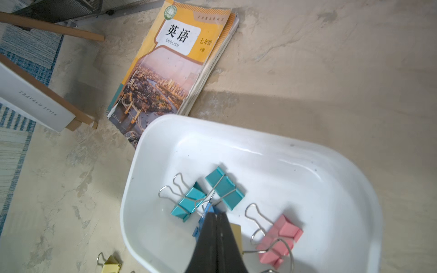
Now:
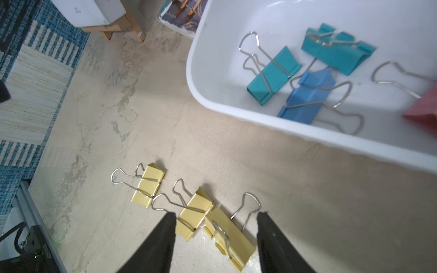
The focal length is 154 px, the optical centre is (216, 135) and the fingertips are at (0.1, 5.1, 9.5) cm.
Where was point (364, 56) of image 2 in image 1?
[241, 197]
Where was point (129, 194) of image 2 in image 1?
out of view
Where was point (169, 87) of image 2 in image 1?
[120, 183]
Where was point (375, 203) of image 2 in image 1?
out of view
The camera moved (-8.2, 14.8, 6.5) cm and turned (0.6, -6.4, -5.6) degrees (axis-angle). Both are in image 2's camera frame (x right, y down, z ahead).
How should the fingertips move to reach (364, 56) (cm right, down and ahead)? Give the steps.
Same point in image 1: (241, 197)
Lens distortion: small
Without the rotation = (241, 197) rotated by (-0.6, 6.4, 5.6) degrees = (253, 203)
Disparity in y = 203 - 56 = 147 px
Pixels from centre = 203 - 135 = 68 px
Depth = (focal length * move down - pixels from centre * move ahead) / disparity = (154 * 14.8 - 68 * 6.5) / 147 = (2279.2 - 442) / 147 = 1837.2 / 147 = 12.5 cm
Right of the camera ~ 12.1 cm
Down from the camera ~ -6.0 cm
Offset = (right, down, depth) - fingertips = (12.1, -6.0, 12.5) - (0.1, 5.1, 9.5) = (12.0, -11.1, 3.0) cm
Is that point where the fingertips would close? no
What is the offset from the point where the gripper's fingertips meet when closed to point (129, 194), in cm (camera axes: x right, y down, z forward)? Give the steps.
Same point in image 1: out of view, so can't triangulate
Estimated depth ~ 24.3 cm
Right of the camera ~ -13.8 cm
Down from the camera ~ 8.8 cm
Offset = (right, down, depth) - fingertips = (-13.8, 8.8, 24.3) - (0.1, 5.1, 9.5) = (-13.9, 3.7, 14.8) cm
Is that point where the fingertips would close? no
